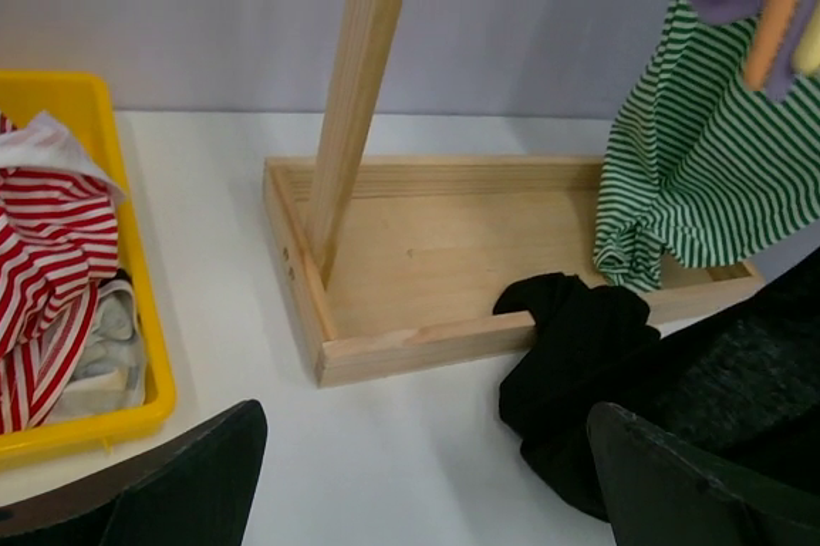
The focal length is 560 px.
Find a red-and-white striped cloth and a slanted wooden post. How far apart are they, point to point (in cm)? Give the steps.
Red-and-white striped cloth: pixel (49, 221), depth: about 36.6 cm
Slanted wooden post: pixel (340, 134), depth: about 38.5 cm
Difference in the image plane: about 20.2 cm
Depth difference = 38.5 - 36.6 = 1.9 cm
Straight-line distance = sqrt(difference in the image plane^2 + depth difference^2) = sqrt(20.2^2 + 1.9^2) = 20.3 cm
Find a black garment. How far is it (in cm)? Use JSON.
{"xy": [756, 384], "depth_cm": 27.9}
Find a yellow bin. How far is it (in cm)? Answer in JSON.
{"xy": [74, 98], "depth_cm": 51.6}
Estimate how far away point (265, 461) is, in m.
0.436
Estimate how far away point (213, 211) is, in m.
0.554
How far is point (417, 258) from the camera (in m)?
0.595
